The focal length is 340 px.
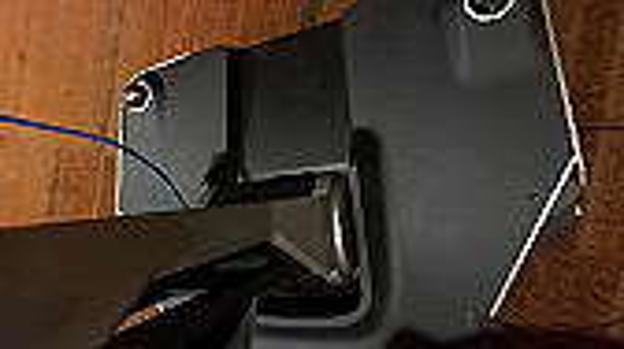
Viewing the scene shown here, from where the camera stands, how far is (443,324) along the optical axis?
13.70 inches

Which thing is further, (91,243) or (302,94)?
(302,94)

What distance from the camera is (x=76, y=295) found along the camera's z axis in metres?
0.130

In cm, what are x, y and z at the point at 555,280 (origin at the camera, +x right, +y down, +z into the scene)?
(42.9, 18.7, 58.9)

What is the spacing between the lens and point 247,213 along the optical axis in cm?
23.8

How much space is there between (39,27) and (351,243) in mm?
1347

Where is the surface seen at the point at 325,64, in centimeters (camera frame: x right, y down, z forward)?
(2.0, -15.9, 48.6)

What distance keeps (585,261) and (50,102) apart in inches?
57.54

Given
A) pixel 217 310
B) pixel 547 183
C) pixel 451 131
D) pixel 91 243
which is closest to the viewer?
pixel 91 243

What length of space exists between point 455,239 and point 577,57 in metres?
0.459

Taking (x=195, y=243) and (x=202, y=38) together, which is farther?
(x=202, y=38)

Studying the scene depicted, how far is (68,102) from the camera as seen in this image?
3.476ft

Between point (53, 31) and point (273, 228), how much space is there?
125.9 centimetres

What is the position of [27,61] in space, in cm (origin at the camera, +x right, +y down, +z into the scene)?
(-96.5, -38.7, 114.0)

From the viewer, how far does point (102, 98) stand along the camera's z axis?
100.3 cm

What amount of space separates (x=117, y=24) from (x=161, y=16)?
16.3 cm

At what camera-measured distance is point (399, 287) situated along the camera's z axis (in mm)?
364

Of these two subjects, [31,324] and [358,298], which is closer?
[31,324]

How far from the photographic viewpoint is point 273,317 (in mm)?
383

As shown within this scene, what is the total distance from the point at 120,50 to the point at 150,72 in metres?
0.520

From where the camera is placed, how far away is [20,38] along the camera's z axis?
1.158 metres

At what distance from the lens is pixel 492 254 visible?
0.344 metres

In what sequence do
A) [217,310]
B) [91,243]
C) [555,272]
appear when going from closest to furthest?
1. [91,243]
2. [217,310]
3. [555,272]
